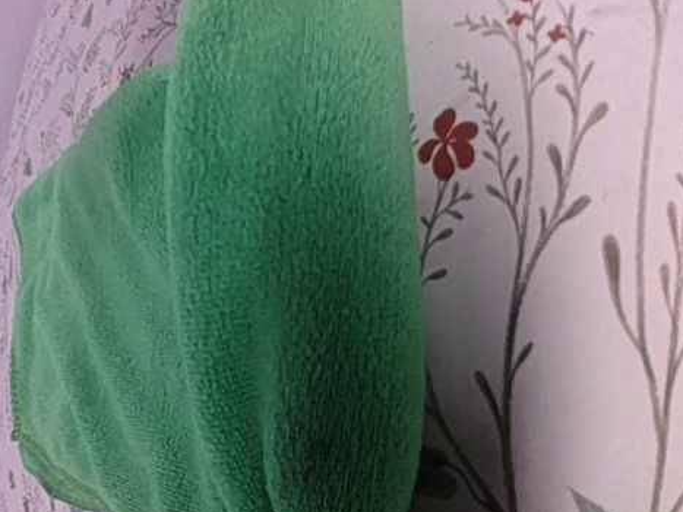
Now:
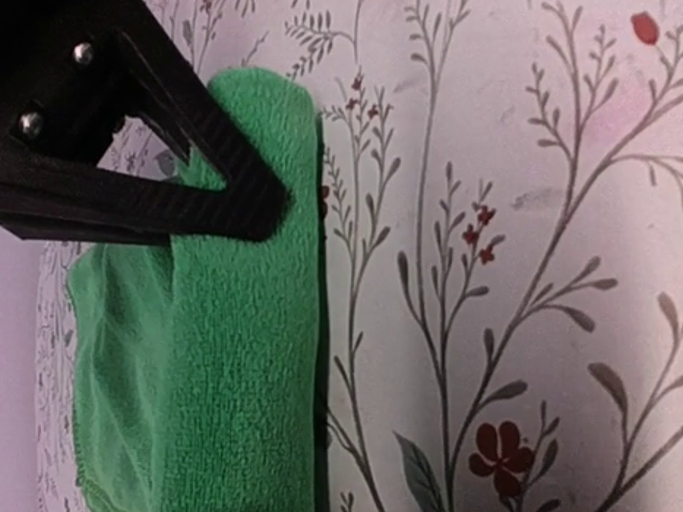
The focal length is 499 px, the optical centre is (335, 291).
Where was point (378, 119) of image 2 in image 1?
[566, 44]
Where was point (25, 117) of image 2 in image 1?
out of view
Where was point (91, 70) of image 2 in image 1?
moved
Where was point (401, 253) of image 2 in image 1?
[610, 238]
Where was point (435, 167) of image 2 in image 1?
[667, 126]
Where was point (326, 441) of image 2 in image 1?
[446, 489]
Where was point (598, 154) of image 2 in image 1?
out of view
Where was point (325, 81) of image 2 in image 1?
out of view
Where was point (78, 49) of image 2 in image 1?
out of view
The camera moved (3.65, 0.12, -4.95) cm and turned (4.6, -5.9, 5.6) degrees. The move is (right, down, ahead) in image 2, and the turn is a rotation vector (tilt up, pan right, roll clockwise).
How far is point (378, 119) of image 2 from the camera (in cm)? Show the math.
Match in image 1: (566, 44)
Lens distortion: too large to triangulate
Estimated depth ≈ 12.9 cm
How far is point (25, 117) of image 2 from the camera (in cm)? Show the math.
Match in image 1: out of view, so can't triangulate
Estimated depth ≈ 9.3 cm
